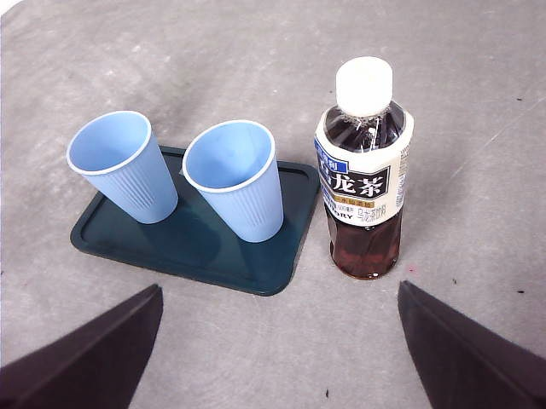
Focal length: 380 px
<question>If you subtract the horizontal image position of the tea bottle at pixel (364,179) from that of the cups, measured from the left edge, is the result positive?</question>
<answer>No.</answer>
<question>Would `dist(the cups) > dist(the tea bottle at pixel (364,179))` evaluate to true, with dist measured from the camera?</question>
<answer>Yes.</answer>
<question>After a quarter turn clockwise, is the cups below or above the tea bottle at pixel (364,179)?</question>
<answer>Above.</answer>
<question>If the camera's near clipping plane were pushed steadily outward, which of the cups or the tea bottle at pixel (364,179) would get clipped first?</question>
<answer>The tea bottle.</answer>
